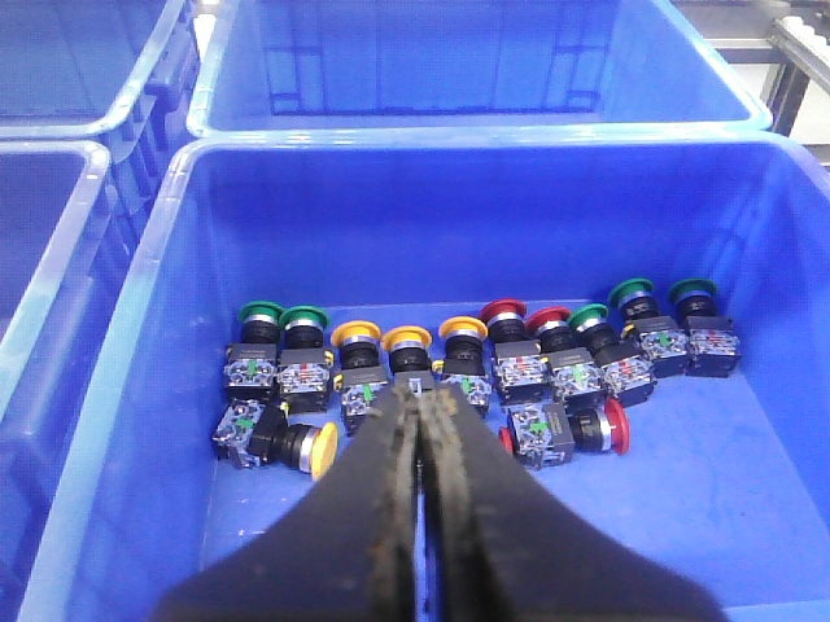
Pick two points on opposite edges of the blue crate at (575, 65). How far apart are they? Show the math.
Physical size ≈ 42.4 cm
Edges: (202, 70), (730, 70)
Size in pixels = 730 - 202 = 528 px
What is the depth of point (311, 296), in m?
0.51
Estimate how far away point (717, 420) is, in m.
0.47
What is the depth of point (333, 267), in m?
0.49
